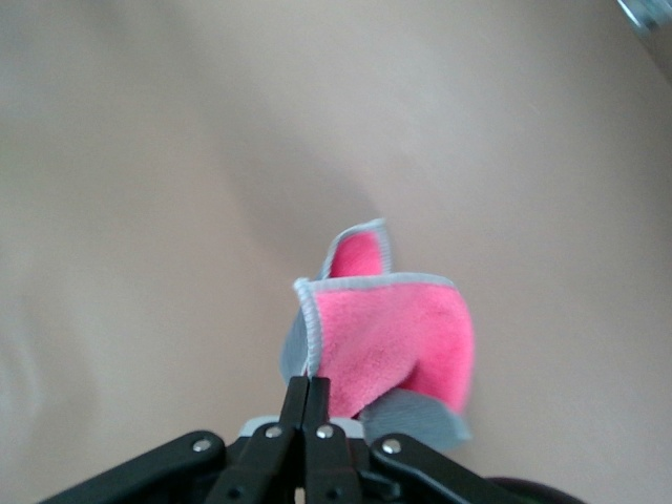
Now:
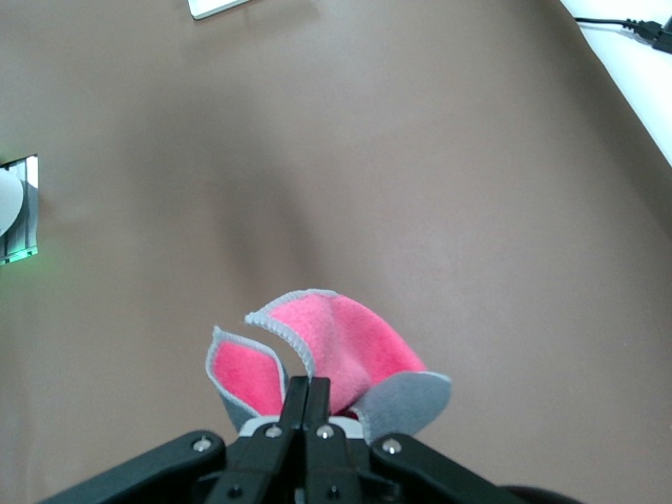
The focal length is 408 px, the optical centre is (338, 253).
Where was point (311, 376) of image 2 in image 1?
on the gripper
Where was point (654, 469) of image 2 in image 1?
[516, 156]
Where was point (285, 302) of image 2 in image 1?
moved
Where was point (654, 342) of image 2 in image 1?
[516, 31]
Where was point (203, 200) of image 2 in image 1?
[43, 22]
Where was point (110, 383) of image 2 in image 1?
[19, 226]
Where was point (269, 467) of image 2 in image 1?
on the gripper
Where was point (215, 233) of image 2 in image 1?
[66, 54]
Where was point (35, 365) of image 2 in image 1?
out of view
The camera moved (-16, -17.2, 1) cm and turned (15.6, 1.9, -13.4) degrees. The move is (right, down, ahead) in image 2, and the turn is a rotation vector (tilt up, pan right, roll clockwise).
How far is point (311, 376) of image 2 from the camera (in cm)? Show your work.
In image 1: it moves with the camera, so can't triangulate
Depth ≈ 15.8 cm
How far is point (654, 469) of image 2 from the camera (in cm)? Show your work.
In image 1: (516, 156)
Lens distortion: small
Corrected for the turn = (516, 156) rotated by (-15.6, -1.9, 13.4) degrees = (502, 309)
Parallax in y = 309 - 469 = -160 px
Pixels from centre = 309 - 253 = 56 px
Depth = (focal length · move down - pixels from centre · move ahead) / parallax = (408 · (-17.2) - 56 · 1) / (-160) = (-7017.6 - 56) / (-160) = -7073.6 / (-160) = 44.2 cm
